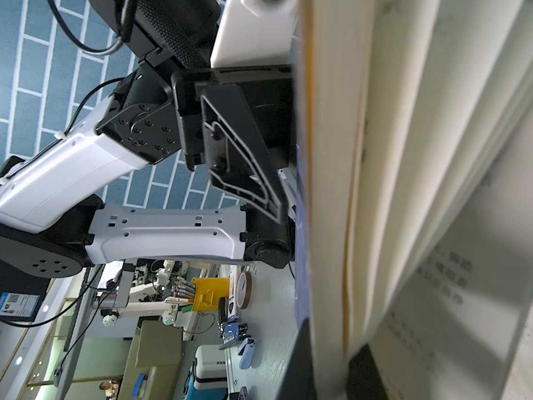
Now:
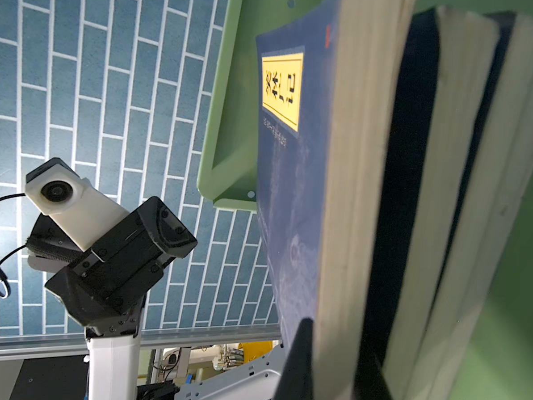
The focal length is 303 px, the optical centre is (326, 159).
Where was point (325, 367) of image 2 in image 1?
moved
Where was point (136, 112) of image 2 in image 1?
out of view
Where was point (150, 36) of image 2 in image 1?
out of view
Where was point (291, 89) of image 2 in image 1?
out of view
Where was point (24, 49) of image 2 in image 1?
out of view
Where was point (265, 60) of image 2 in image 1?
out of view
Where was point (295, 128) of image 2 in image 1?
out of view
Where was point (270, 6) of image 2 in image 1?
out of view
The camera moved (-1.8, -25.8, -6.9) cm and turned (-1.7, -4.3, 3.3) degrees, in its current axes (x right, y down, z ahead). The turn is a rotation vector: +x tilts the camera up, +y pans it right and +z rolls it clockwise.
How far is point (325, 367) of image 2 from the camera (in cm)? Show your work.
In image 1: it moved, so can't triangulate
Depth by eye ≈ 6.3 cm
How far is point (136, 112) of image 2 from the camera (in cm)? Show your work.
In image 1: out of view, so can't triangulate
Depth by eye ≈ 60.5 cm
